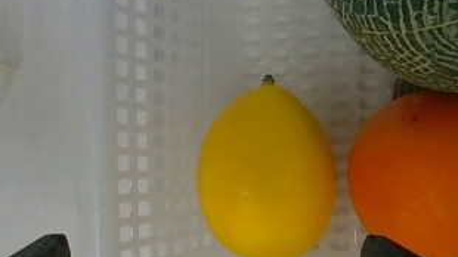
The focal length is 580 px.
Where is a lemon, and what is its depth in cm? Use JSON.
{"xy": [266, 160], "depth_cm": 26.3}
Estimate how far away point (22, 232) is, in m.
0.371
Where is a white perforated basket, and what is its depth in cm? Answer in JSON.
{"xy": [201, 2], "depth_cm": 31.3}
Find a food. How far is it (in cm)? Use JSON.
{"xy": [438, 169], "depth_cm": 22.8}
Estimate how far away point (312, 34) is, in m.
0.315
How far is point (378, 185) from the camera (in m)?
0.246
